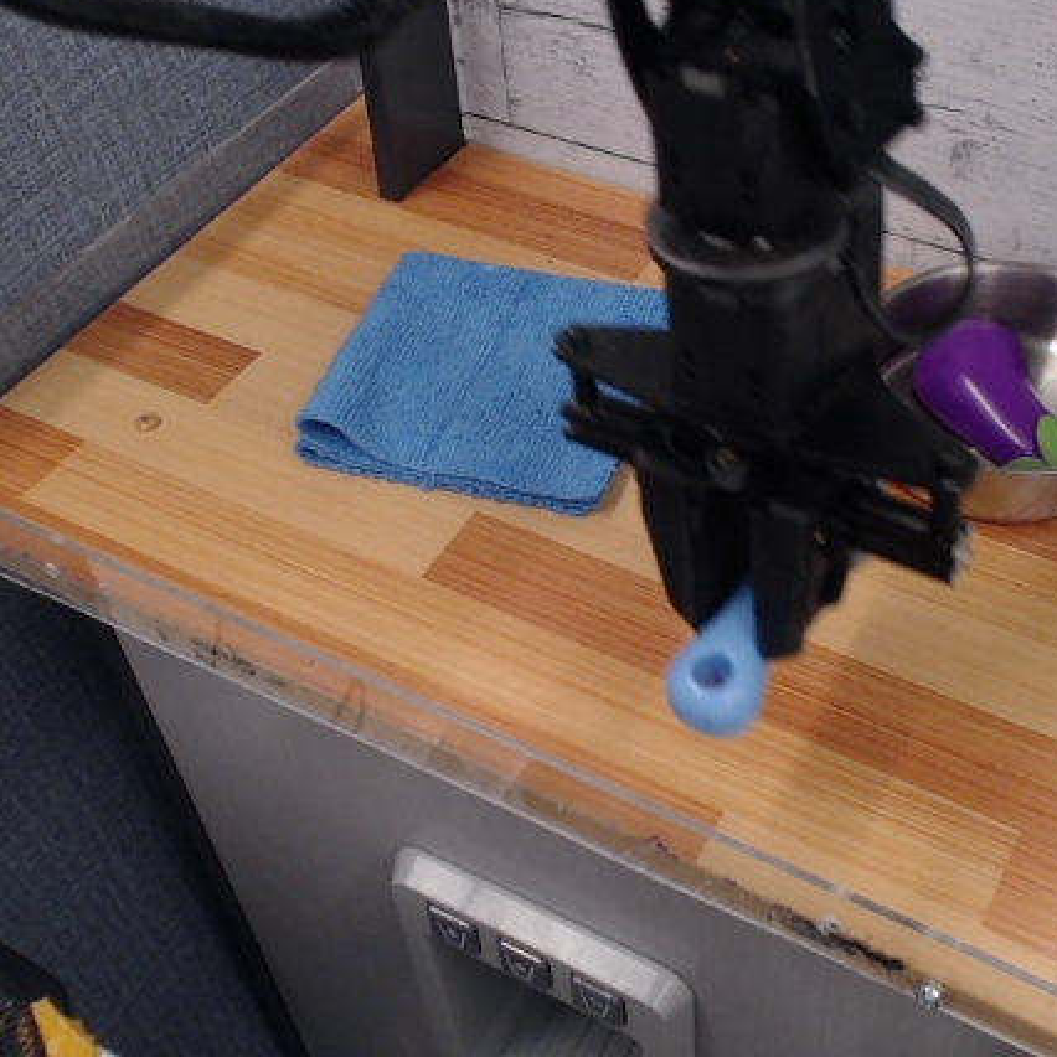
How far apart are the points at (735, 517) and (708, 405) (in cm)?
5.3
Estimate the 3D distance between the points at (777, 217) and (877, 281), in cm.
5.5
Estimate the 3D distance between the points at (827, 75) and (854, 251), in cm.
5.8
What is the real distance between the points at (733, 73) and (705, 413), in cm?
7.8
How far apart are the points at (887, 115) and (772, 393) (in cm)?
5.9
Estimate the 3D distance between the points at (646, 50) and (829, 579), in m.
0.136
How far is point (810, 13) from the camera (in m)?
0.253
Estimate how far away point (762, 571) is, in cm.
33.7
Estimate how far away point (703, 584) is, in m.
0.362
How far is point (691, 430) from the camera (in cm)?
34.1
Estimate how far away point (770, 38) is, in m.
0.282
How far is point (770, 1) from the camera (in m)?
0.296
